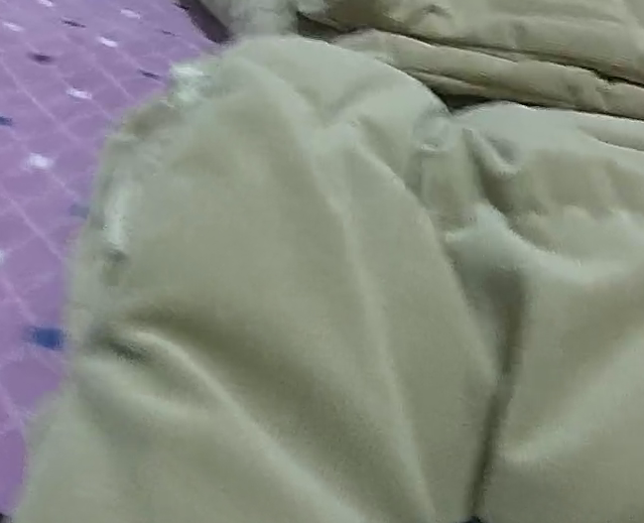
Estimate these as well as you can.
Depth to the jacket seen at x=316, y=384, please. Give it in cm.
9.8 cm.
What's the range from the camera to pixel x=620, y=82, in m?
0.234 m.
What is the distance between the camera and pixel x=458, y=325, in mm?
122 mm.
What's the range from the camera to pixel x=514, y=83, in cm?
21.9 cm.
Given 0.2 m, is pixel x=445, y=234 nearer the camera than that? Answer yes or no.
Yes.
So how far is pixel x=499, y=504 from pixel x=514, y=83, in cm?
16.5 cm.
